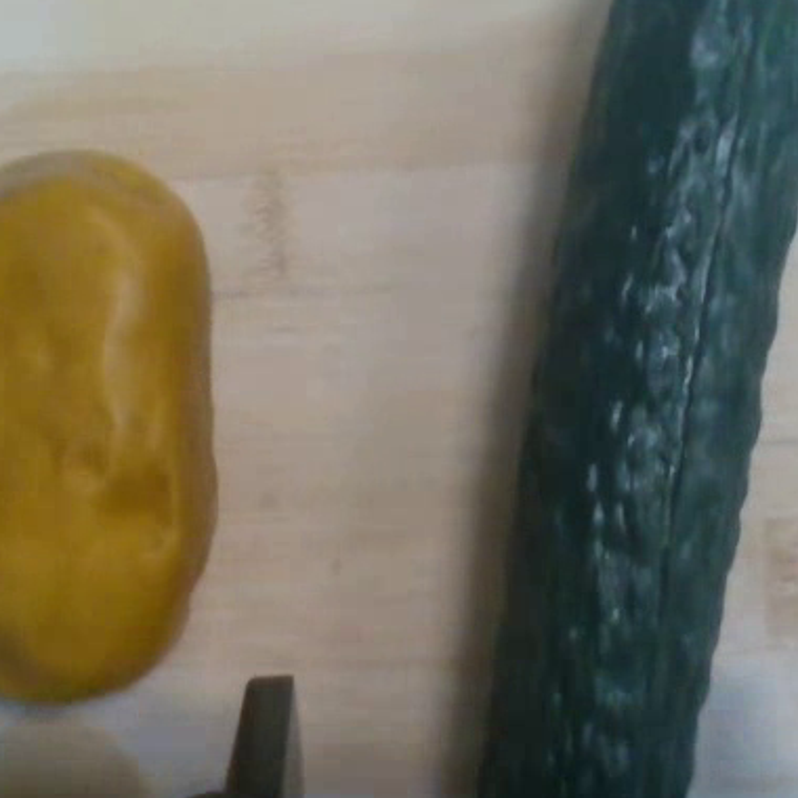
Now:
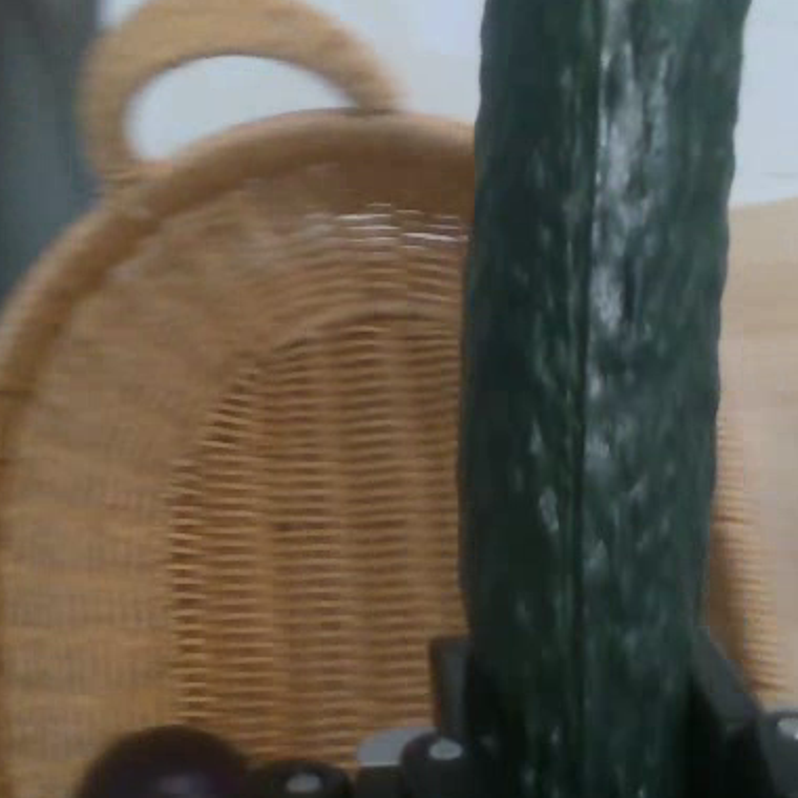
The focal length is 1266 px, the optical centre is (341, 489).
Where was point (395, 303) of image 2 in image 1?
out of view
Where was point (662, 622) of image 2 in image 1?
moved
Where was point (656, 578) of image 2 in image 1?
moved
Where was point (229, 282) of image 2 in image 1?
out of view
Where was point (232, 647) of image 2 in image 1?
out of view
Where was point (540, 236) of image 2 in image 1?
moved
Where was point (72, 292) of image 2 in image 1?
out of view
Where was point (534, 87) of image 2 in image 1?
moved
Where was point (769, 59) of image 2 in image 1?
out of view
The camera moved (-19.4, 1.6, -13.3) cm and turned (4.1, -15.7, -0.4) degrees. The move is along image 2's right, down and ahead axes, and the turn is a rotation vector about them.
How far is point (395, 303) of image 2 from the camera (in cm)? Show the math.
Same point in image 1: out of view, so can't triangulate
Estimated depth ~ 44.4 cm
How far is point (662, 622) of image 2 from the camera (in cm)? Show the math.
Same point in image 1: it moved, so can't triangulate
Estimated depth ~ 15.0 cm
